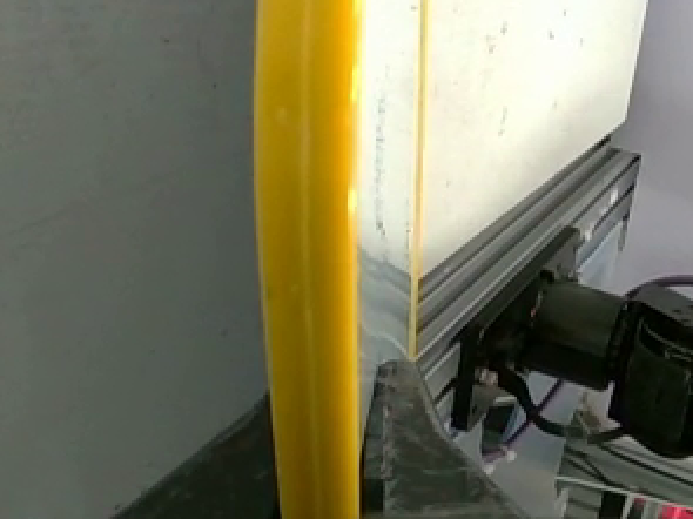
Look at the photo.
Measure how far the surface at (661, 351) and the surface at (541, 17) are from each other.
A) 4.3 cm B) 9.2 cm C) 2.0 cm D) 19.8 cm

D

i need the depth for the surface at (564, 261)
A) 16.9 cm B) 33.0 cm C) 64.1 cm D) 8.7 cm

C

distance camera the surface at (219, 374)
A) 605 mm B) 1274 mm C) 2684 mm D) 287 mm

D

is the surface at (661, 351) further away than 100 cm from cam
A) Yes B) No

B

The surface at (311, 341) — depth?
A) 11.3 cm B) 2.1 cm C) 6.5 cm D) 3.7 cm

C

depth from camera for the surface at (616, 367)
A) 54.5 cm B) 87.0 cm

A

